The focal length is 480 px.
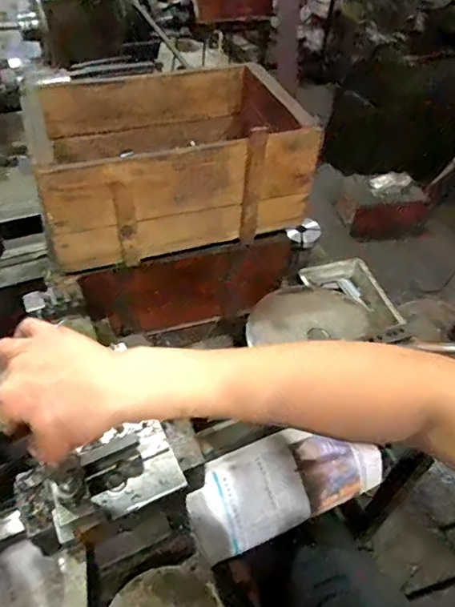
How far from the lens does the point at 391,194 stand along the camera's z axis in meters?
2.249

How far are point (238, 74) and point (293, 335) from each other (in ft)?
1.391

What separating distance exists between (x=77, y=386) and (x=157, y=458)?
14.7 cm

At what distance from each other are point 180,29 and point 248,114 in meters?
0.687

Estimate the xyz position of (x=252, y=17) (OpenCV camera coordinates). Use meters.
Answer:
(0.127, -1.437, 2.418)

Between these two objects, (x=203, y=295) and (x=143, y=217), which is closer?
(x=143, y=217)

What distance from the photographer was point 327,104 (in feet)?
8.104

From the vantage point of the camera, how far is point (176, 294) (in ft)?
2.569

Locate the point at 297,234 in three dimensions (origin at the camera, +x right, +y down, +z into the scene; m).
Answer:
(0.126, -0.124, 0.866)

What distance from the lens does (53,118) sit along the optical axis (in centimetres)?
69.9

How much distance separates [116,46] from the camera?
1215mm

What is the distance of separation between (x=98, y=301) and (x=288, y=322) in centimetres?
29.7

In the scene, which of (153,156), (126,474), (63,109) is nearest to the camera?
(126,474)

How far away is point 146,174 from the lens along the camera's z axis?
578mm

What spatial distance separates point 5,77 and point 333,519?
116.6cm

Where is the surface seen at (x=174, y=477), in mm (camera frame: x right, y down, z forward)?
(-48, 156, 432)

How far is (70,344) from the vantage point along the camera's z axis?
357 millimetres

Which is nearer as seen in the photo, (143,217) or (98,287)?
(143,217)

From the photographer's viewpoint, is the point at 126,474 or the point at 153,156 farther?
the point at 153,156

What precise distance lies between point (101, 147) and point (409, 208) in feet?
5.994

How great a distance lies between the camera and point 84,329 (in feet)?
1.946

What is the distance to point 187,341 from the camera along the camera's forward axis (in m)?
0.790

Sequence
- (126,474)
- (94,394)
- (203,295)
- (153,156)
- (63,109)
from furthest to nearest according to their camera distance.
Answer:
1. (203,295)
2. (63,109)
3. (153,156)
4. (126,474)
5. (94,394)
